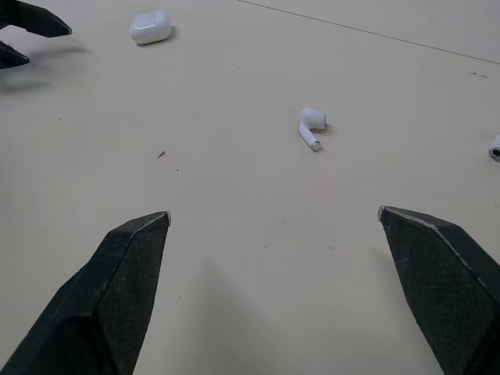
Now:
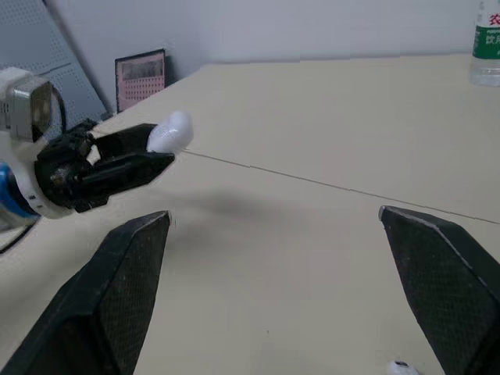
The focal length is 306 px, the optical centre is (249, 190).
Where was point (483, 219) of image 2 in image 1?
[466, 58]
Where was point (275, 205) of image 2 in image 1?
[268, 31]
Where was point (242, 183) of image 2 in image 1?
[244, 14]
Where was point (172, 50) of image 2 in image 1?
out of view
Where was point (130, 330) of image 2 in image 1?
on the gripper
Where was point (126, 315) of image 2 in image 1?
on the gripper
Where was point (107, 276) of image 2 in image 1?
on the gripper
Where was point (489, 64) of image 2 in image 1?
out of view
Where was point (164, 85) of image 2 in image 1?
out of view
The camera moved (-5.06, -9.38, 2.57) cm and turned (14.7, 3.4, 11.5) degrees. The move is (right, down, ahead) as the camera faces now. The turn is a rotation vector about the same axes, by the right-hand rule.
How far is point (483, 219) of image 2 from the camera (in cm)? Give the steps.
Match in image 1: (466, 58)
Lens distortion: too large to triangulate
Estimated depth ≈ 24.2 cm
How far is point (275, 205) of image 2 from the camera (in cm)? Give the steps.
Match in image 1: (268, 31)
Lens distortion: small
With the camera's turn undone = (268, 31) rotated by (-14.7, -3.4, -11.5) degrees = (227, 121)
Parallax in y = 121 - 205 = -84 px
Pixels from centre = 121 - 190 = -69 px
Depth = (focal length · move down - pixels from centre · move ahead) / parallax = (306 · (-9.38) - (-69) · 2.57) / (-84) = (-2870.28 - (-177.33)) / (-84) = -2692.95 / (-84) = 32.1 cm
